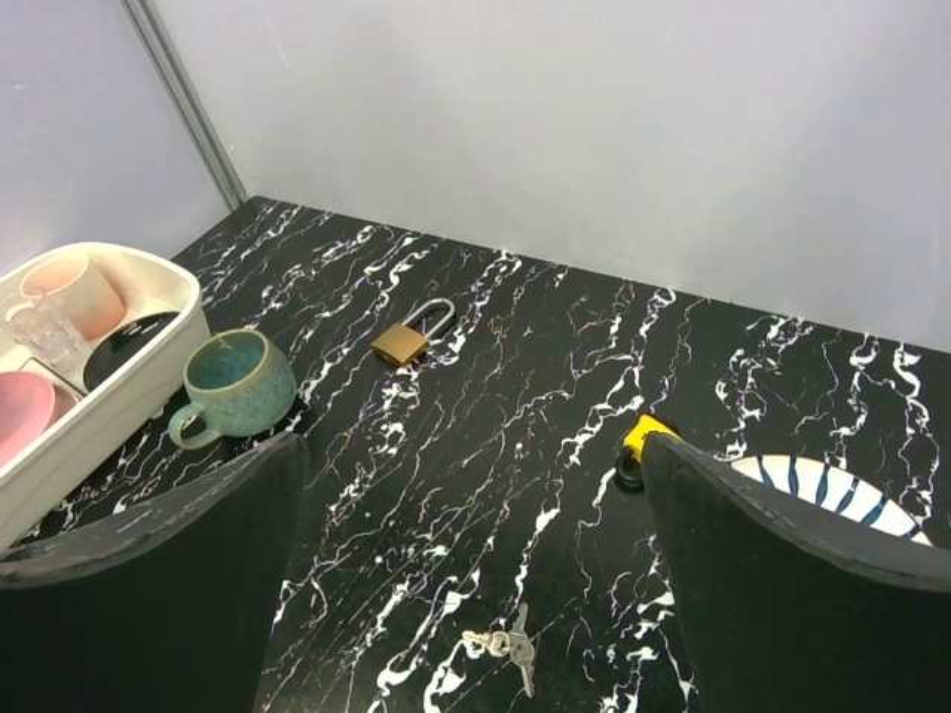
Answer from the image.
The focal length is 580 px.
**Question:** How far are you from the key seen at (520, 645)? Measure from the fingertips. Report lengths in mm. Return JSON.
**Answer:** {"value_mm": 373}

